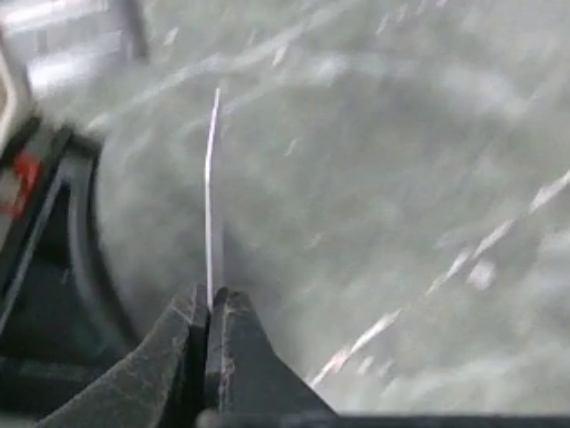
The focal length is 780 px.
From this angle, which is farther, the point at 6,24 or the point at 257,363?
the point at 6,24

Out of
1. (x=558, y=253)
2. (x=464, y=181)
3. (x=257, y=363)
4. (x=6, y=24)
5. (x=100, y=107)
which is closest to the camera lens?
(x=257, y=363)

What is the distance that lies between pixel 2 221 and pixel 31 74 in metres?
0.049

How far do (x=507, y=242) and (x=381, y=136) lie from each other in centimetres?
7.3

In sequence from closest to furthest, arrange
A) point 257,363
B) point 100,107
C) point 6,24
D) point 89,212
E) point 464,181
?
1. point 257,363
2. point 6,24
3. point 89,212
4. point 464,181
5. point 100,107

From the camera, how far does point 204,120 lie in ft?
1.279

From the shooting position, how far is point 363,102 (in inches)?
14.08

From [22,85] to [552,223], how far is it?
0.204m

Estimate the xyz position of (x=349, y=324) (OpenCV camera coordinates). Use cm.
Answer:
(2.7, 4.6, 33.3)

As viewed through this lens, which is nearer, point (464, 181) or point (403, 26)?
point (464, 181)

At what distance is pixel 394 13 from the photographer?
363 millimetres

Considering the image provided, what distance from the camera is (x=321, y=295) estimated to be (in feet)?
1.120

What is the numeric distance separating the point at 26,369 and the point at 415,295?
15.6cm

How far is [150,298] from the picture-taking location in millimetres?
375

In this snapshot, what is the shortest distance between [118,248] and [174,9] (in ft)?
0.431

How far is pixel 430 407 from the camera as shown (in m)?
0.311

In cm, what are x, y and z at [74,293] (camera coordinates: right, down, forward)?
(-7.6, 2.8, 27.8)

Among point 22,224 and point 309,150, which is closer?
point 22,224

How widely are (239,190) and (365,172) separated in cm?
6.2

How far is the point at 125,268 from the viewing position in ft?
1.267

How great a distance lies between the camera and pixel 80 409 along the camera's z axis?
8.8cm

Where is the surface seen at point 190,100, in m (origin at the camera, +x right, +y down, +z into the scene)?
(-0.049, -0.058, 0.397)

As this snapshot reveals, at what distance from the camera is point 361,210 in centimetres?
34.4
